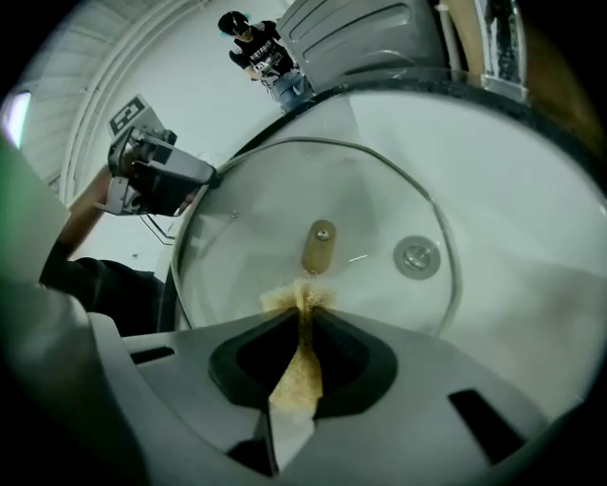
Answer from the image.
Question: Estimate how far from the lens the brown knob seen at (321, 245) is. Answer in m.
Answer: I'd estimate 0.195 m.

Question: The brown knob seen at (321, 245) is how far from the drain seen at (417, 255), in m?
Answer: They're about 0.127 m apart.

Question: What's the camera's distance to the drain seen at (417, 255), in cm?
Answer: Maybe 15.3 cm.

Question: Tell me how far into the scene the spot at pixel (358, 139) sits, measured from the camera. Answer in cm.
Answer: It's roughly 21.0 cm from the lens.

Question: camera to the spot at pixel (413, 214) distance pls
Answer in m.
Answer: Close to 0.170 m.

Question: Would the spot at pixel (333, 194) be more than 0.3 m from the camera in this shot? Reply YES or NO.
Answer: NO

